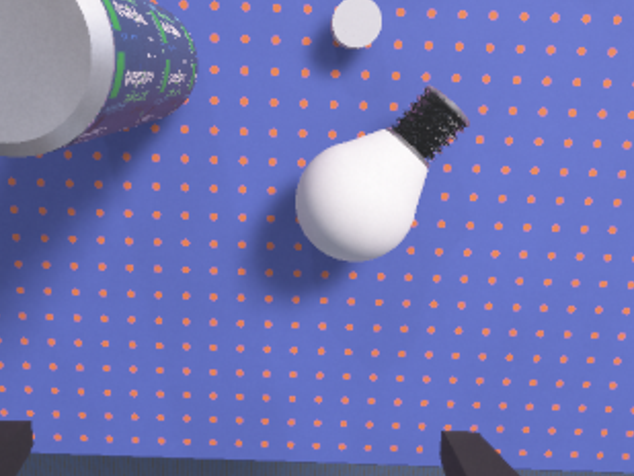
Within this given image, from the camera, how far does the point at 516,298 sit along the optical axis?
297 mm

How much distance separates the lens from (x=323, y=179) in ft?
0.759

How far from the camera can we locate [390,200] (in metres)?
0.229

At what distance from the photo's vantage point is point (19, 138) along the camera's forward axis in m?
0.134

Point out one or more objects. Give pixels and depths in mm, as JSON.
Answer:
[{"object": "can", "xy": [35, 48], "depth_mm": 128}, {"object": "bulb", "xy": [374, 181], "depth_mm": 227}, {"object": "cap", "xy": [355, 23], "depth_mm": 242}]

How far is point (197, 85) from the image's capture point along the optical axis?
0.261 m

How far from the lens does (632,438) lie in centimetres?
32.3
